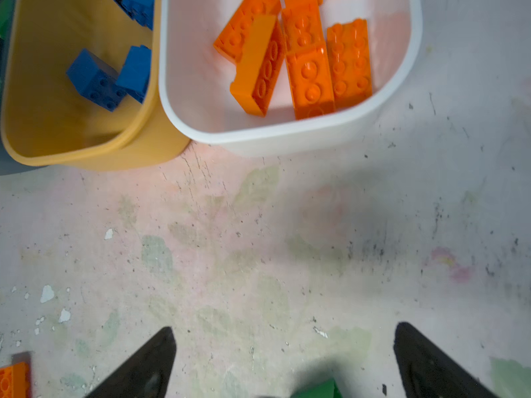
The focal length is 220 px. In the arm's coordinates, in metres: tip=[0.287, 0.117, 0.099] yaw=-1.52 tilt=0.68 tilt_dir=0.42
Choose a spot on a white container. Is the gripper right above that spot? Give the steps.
White container: at (191, 28)
Spot straight below the gripper: (311, 293)
Gap right in the picture ≈ -0.086 m
Gap up in the picture ≈ 0.202 m
Picture right, in the arm's axes = (cos(yaw), sin(yaw)) = (cos(-1.52), sin(-1.52)) = (0.051, -0.999)
Picture up, in the arm's axes = (-sin(yaw), cos(yaw)) = (0.999, 0.051)
Move = gap right · picture right + gap up · picture up = -0.086 · (0.051, -0.999) + 0.202 · (0.999, 0.051) = (0.197, 0.096) m
Goal = tip + move = (0.287, 0.117) + (0.197, 0.096) = (0.484, 0.213) m
Length of the move = √(0.197² + 0.096²) = 0.219 m
Lined up (within 0.02 m)? 0.219 ≥ 0.02, so no
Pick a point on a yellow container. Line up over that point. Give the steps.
Yellow container: at (56, 129)
Spot straight below the gripper: (311, 293)
Gap right in the picture ≈ -0.250 m
Gap up in the picture ≈ 0.147 m
Picture right, in the arm's axes = (cos(yaw), sin(yaw)) = (cos(-1.52), sin(-1.52)) = (0.051, -0.999)
Picture up, in the arm's axes = (-sin(yaw), cos(yaw)) = (0.999, 0.051)
Move = gap right · picture right + gap up · picture up = -0.250 · (0.051, -0.999) + 0.147 · (0.999, 0.051) = (0.134, 0.257) m
Goal = tip + move = (0.287, 0.117) + (0.134, 0.257) = (0.421, 0.374) m
Length of the move = √(0.134² + 0.257²) = 0.290 m
Lined up to begin with (within 0.02 m)? 0.290 ≥ 0.02, so no
